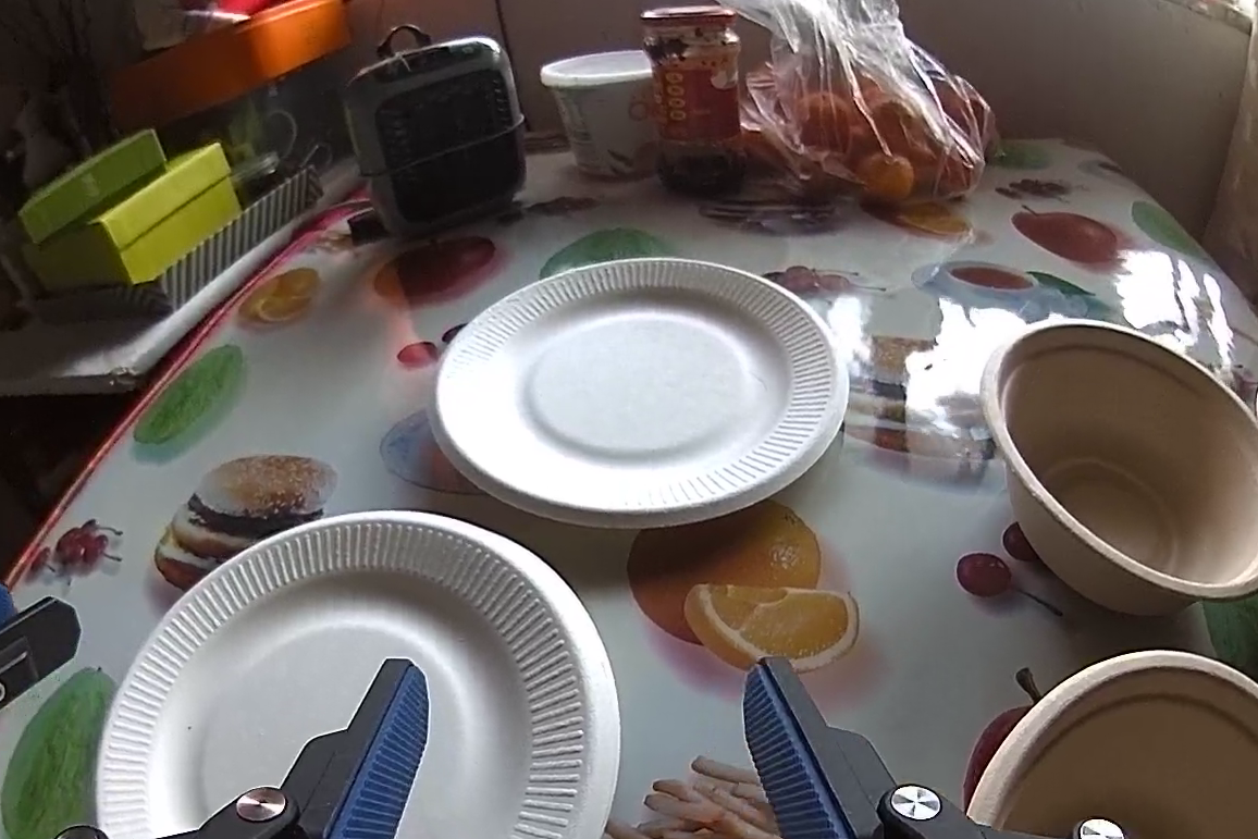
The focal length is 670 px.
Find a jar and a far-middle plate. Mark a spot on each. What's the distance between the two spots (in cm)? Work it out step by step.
Jar: pixel (693, 46), depth: about 35.2 cm
Far-middle plate: pixel (633, 394), depth: about 28.1 cm
Difference across the image: about 24.9 cm
Depth difference = 35.2 - 28.1 = 7.1 cm
Distance = sqrt(difference across the image^2 + depth difference^2) = sqrt(24.9^2 + 7.1^2) = 25.9 cm
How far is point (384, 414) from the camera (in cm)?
30.9
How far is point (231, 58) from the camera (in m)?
0.50
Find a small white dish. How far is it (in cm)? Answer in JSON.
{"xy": [264, 659], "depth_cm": 22.0}
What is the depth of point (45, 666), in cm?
13.3
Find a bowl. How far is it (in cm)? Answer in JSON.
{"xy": [1147, 488], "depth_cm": 19.4}
